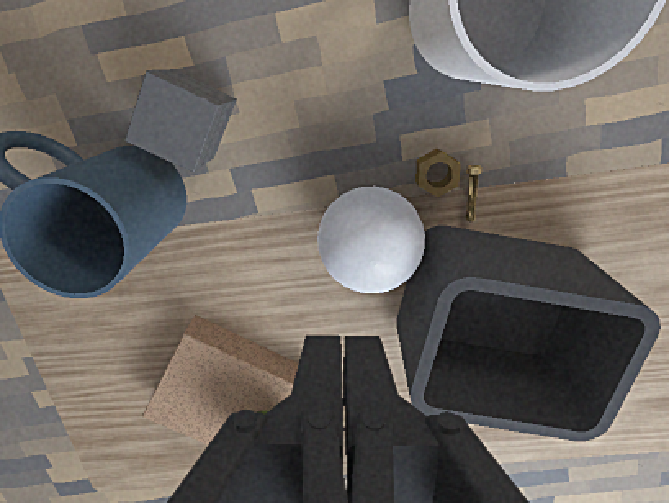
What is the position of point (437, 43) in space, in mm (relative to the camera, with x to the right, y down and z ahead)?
(48, -98, 195)

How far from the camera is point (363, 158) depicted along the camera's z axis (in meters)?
0.282

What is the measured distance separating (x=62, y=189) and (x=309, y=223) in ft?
0.511

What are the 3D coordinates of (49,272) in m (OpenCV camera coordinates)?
(-0.159, 0.011, 0.238)

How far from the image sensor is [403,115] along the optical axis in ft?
0.884

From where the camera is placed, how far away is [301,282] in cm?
32.2

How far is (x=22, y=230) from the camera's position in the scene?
0.754 ft

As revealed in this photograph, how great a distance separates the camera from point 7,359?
14.17 inches

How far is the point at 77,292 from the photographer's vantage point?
233 millimetres

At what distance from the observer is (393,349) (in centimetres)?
34.5

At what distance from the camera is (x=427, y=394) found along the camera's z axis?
0.277 m
